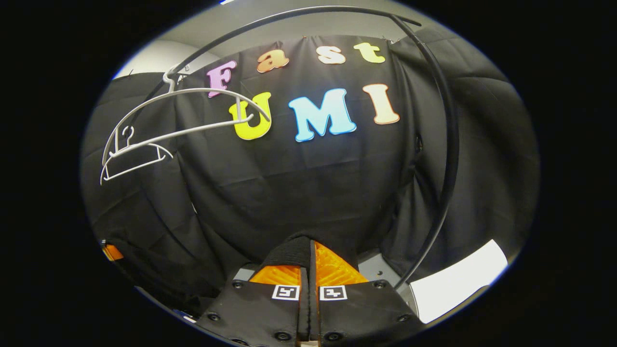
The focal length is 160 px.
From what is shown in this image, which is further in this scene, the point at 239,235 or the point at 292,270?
the point at 239,235

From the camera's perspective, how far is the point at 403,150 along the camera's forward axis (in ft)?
2.70

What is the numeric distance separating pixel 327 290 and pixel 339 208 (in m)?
0.92

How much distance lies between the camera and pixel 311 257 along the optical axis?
0.10 m

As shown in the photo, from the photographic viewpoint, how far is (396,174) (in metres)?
0.88

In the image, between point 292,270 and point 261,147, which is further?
point 261,147

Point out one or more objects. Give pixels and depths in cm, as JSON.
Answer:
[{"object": "dark garment", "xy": [291, 250], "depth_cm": 11.4}]

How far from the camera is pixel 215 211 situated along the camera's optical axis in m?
0.93

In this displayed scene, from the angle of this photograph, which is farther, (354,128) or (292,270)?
(354,128)

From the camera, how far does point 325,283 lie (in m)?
0.07

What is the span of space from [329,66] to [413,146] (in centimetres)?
77.1

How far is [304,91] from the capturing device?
0.80 meters

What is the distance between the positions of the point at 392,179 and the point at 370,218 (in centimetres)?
34.0

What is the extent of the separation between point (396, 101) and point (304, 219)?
1051 mm

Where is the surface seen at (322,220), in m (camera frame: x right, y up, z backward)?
(0.084, -0.322, -0.976)

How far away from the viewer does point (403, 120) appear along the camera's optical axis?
774 mm

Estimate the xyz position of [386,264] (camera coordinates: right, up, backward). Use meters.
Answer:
(0.661, -0.853, -1.013)

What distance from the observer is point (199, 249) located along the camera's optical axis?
0.78 m
